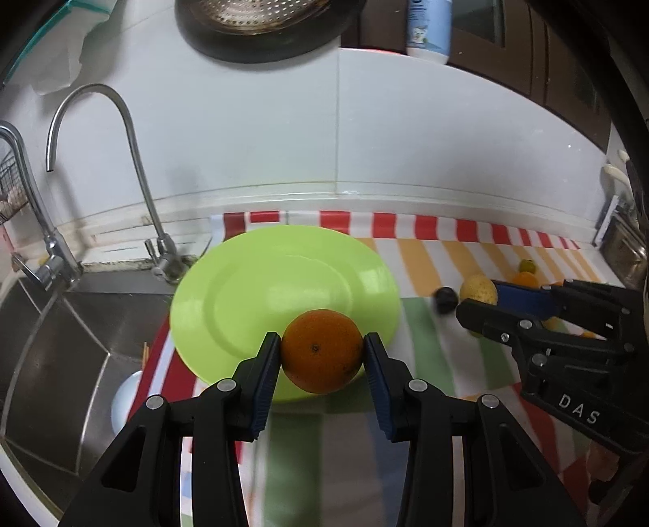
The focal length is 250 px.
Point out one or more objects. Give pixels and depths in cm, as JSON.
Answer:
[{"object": "deep orange fruit", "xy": [322, 350], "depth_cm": 10.6}, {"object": "green plate", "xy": [243, 292], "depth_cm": 24.7}]

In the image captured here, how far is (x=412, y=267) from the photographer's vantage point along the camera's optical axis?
0.28 meters

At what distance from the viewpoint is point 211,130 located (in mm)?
261

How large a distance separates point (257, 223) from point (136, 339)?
222 mm

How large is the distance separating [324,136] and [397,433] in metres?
0.31

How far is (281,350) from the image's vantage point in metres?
0.11

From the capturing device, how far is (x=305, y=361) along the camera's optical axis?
105 millimetres

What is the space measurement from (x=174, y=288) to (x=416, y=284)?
0.30 m

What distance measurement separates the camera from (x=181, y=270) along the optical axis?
0.965 ft

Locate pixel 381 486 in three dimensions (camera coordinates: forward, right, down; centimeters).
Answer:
(11.8, 3.9, 14.1)

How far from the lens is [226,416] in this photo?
0.07 metres

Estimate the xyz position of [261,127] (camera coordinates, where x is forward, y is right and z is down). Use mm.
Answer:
(267, -75, -185)

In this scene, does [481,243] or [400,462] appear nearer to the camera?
[400,462]

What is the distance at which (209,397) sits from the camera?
0.07 metres

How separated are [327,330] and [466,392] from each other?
14.9 centimetres

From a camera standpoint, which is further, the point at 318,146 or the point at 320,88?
the point at 318,146

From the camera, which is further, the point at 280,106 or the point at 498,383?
the point at 280,106

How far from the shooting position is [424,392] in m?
0.07
